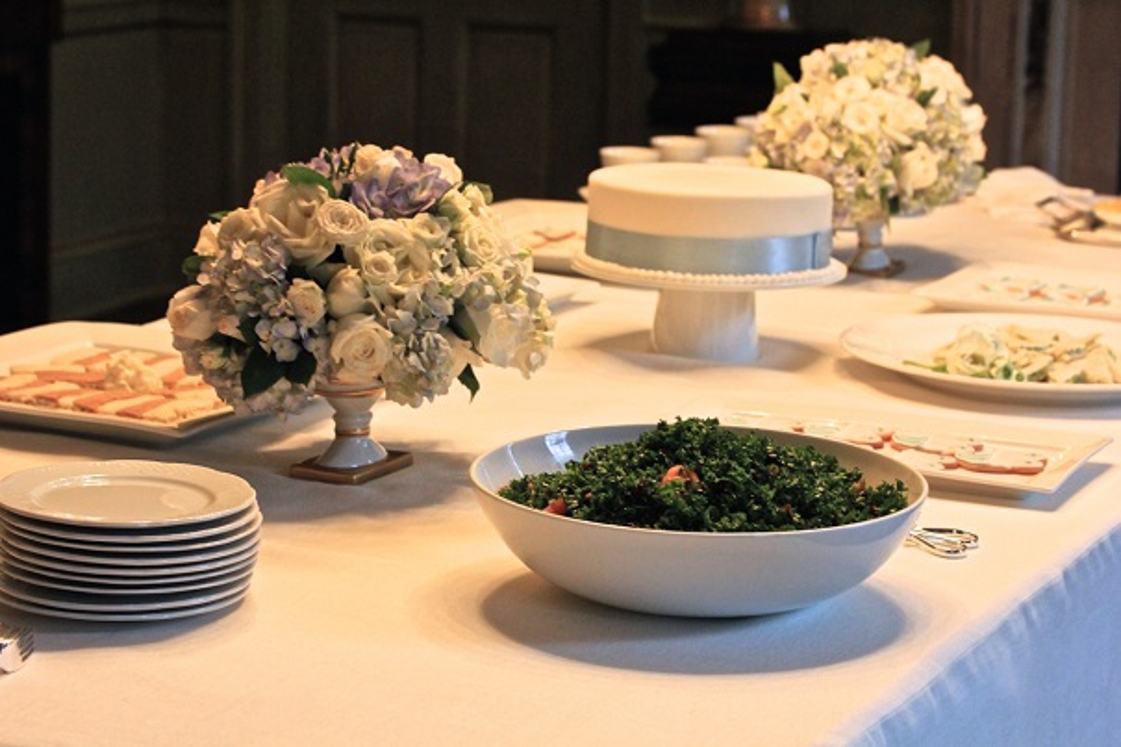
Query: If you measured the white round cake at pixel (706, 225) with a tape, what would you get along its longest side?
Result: Approx. 0.3 meters.
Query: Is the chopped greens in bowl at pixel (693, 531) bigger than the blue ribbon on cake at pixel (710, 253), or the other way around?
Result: The chopped greens in bowl.
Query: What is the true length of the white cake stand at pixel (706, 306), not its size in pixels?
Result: Approx. 0.3 meters.
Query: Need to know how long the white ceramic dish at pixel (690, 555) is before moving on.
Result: Approx. 0.3 meters.
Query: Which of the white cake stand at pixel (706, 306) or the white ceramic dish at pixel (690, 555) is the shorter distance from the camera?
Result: The white ceramic dish.
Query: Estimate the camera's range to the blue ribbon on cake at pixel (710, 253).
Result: Approx. 3.2 meters.
